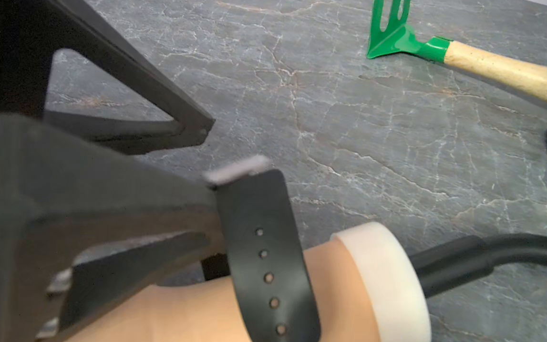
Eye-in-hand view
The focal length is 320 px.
Let me know the depth of the spot at pixel (385, 132). Tell me briefly.
=> Around 22.5 cm.
Need depth of the spot at pixel (274, 43) from the camera. Tell me briefly.
=> I'd estimate 29.7 cm.
The spot at pixel (299, 114) is how far from the spot at pixel (273, 95)? Tell me briefly.
=> Somewhere around 2.8 cm.
How far away does the spot at pixel (522, 173) sit from the point where this was shot? Tell me briefly.
=> 20.2 cm.
depth from camera for the spot at pixel (414, 111)
Tell me briefly.
=> Looks like 23.9 cm.
I'd like to know the distance between the spot at pixel (414, 111) and the spot at pixel (402, 108). Tell me briefly.
=> Roughly 0.9 cm in a straight line.
